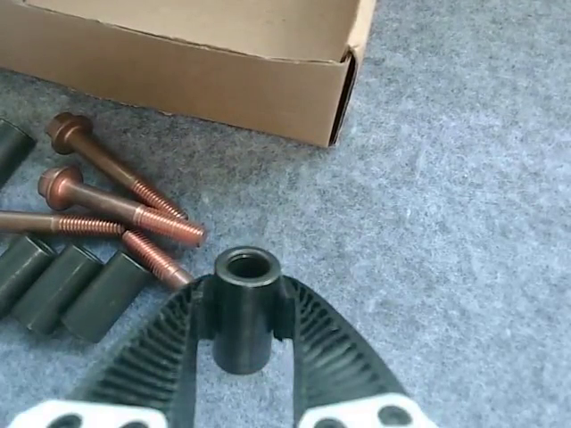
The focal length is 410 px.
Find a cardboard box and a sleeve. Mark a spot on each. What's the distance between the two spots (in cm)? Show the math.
Cardboard box: pixel (179, 67), depth ≈ 14.2 cm
Sleeve: pixel (242, 342), depth ≈ 11.9 cm
Offset across the image ≈ 9.2 cm
Depth offset = 14.2 - 11.9 = 2.3 cm
Total distance = √(offset across the image² + depth offset²) = √(9.2² + 2.3²) = 9.5 cm
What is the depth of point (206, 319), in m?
0.115
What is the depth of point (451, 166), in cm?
18.6
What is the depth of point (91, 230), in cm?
16.9
